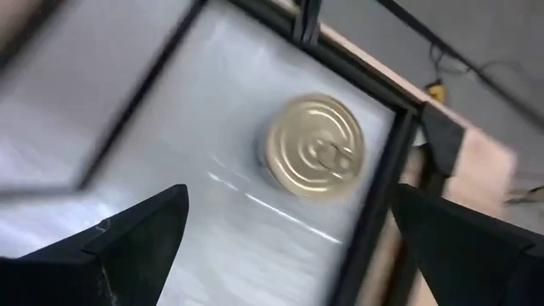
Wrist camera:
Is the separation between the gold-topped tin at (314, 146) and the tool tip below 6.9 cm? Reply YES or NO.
NO.
